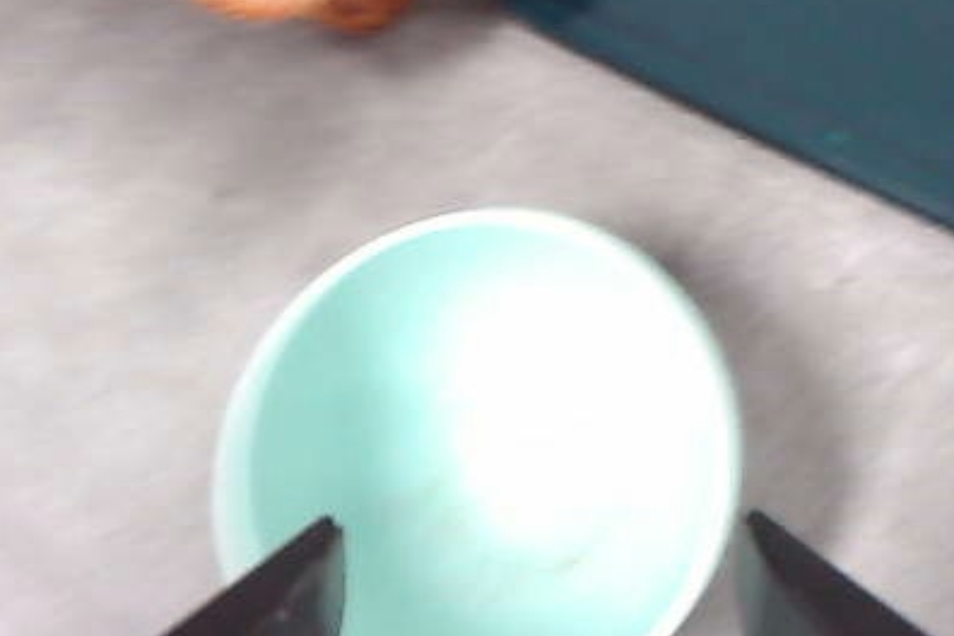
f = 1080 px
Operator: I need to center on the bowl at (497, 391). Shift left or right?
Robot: left
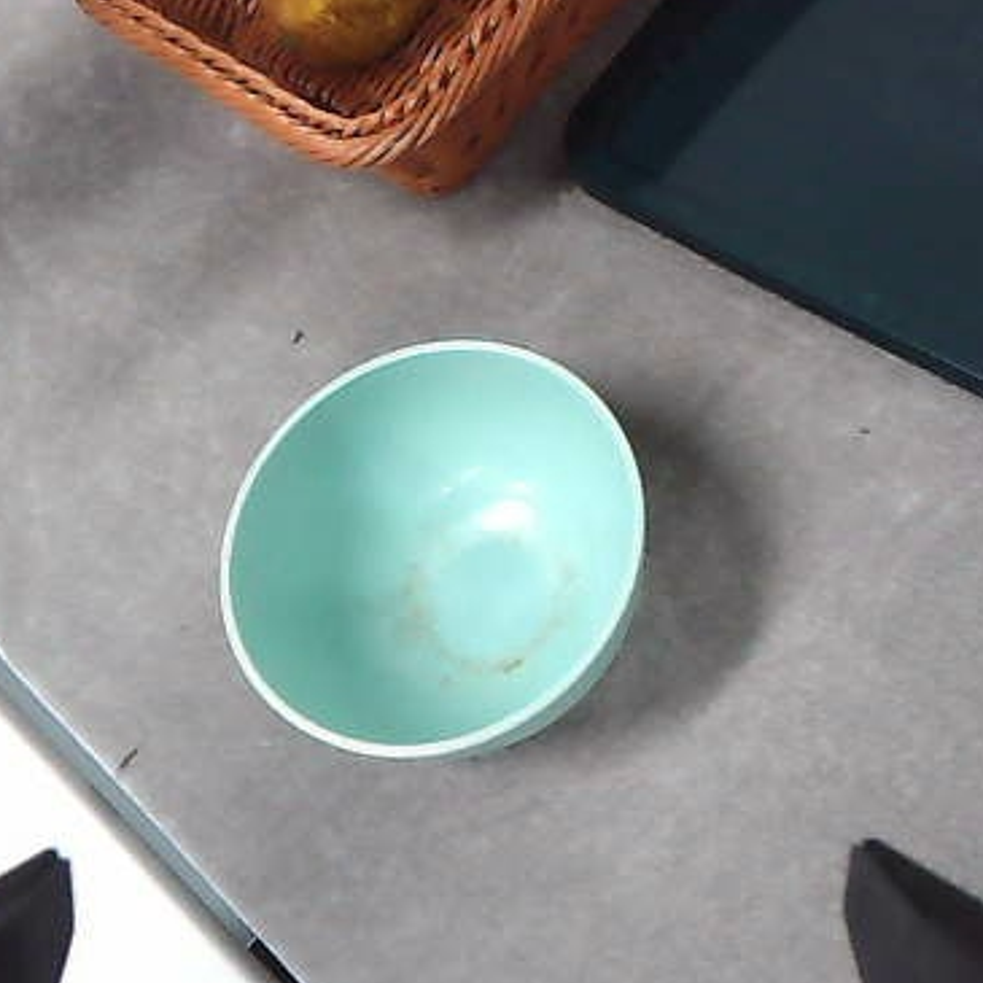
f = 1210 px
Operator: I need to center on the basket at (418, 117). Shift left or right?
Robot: left
